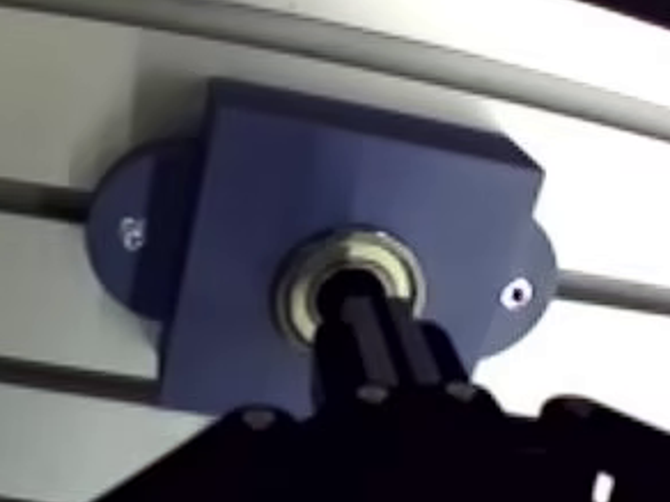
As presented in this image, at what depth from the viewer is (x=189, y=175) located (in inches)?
7.48

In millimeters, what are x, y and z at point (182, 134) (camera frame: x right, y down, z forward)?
(-35, -27, 201)

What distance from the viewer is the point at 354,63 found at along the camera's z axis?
206 millimetres

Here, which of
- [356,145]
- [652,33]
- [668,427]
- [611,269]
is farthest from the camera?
[668,427]

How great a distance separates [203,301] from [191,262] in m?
0.01

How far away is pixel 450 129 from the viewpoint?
20.5 centimetres

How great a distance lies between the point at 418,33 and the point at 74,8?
79 mm

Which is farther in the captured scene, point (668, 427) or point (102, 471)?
point (668, 427)

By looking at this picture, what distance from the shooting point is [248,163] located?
0.593 feet

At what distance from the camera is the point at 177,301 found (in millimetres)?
192

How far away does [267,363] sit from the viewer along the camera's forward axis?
20.2 centimetres

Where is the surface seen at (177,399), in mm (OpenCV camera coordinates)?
(-37, 35, 203)

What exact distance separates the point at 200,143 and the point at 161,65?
0.02 m

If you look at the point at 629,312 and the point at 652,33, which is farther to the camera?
the point at 629,312

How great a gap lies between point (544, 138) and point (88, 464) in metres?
0.15

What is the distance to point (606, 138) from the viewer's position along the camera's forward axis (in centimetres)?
22.1

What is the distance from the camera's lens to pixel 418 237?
0.20 metres

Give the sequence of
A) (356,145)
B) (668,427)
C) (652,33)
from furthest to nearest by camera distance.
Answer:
(668,427), (652,33), (356,145)

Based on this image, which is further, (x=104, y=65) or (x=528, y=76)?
(x=528, y=76)

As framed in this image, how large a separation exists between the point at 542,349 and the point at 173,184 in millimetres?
117

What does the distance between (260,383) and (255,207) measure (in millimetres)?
45

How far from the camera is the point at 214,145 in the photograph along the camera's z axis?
0.582 ft

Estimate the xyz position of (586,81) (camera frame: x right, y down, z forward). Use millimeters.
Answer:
(64, -42, 213)
